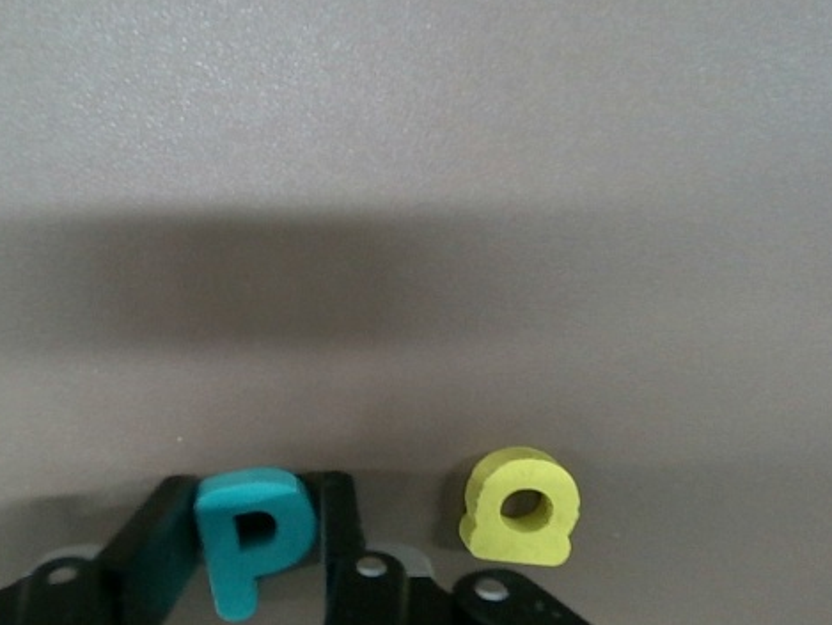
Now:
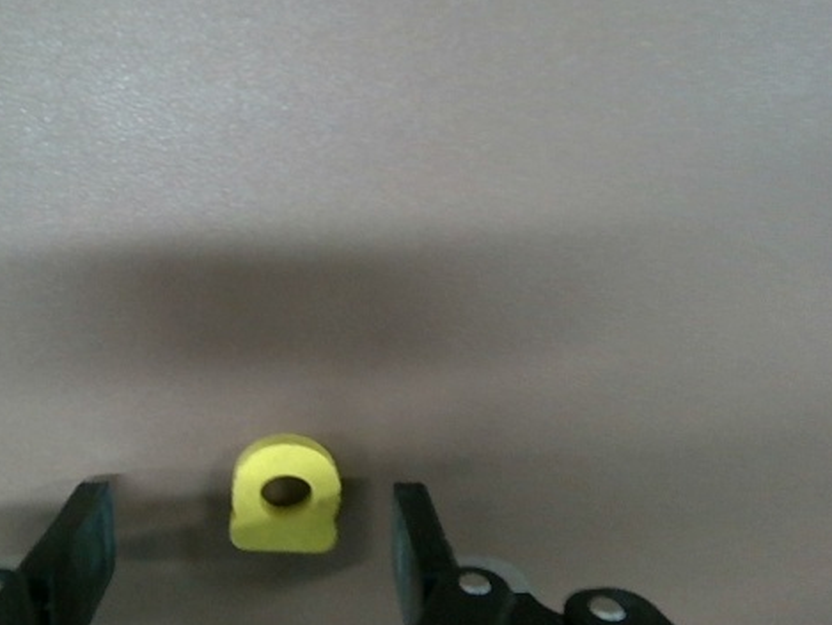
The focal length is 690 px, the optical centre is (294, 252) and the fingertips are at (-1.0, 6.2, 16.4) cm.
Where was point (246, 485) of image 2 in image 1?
[491, 497]
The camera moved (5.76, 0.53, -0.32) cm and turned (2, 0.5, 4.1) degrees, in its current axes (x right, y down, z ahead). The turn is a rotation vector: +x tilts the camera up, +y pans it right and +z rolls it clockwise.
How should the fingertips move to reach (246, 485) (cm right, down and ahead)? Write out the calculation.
In image 1: (491, 497)
Lens distortion: small
With the camera's turn undone = (491, 497) rotated by (-2, -0.5, -4.1) degrees = (505, 509)
Shift in x = 505 - 246 = 259 px
Pixels from centre = 505 - 294 = 211 px
Depth = (focal length * move right - pixels from centre * move ahead) / shift = (690 * 5.76 - 211 * (-0.32)) / 259 = (3974.4 - (-67.52)) / 259 = 4041.92 / 259 = 15.6 cm
Right of the camera = (x - centre x) * depth / focal length = (246 - 294) * 15.6 / 690 = -1.1 cm
Down from the camera = (y - centre y) * depth / focal length = (485 - 252) * 15.6 / 690 = 5.3 cm
Offset = (right, down, depth) - fingertips = (-1.1, 5.3, 15.6) - (-1.0, 6.2, 16.4) = (-0.1, -0.9, -0.8) cm
If I closed now, would that point be between the fingertips? maybe
